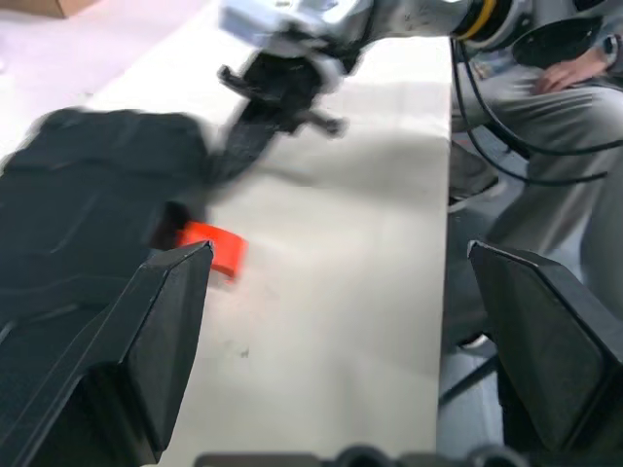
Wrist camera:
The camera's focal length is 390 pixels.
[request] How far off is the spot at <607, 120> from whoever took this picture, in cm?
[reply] 77.5 cm.
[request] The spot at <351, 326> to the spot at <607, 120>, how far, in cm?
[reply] 84.8 cm.
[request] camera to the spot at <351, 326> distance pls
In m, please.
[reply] 0.241 m.
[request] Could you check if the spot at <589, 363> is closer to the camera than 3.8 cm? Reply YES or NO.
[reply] NO.
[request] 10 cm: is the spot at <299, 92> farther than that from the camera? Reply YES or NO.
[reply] YES.
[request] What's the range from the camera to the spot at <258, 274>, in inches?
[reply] 10.1 in.
